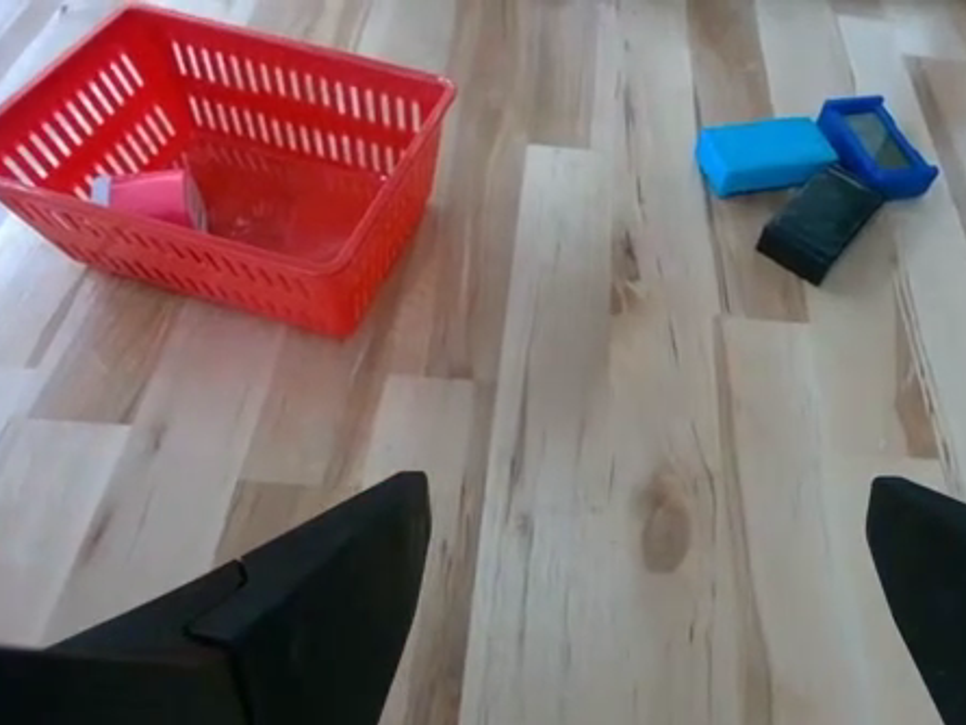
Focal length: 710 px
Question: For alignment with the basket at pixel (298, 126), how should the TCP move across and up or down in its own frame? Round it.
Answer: 0.14 m to the left, then 0.06 m up.

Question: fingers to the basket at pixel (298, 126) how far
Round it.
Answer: 0.29 m.

